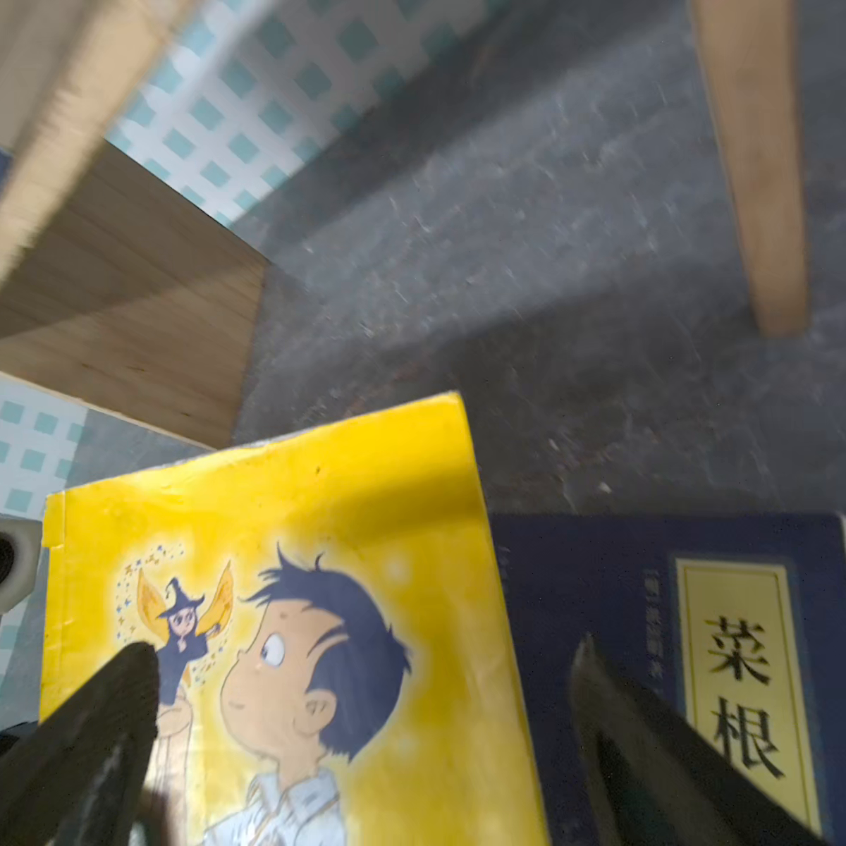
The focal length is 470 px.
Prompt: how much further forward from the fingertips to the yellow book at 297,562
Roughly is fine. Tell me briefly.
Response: The yellow book at 297,562 is 34 mm ahead.

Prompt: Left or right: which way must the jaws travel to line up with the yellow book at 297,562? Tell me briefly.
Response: Going by the photo, left.

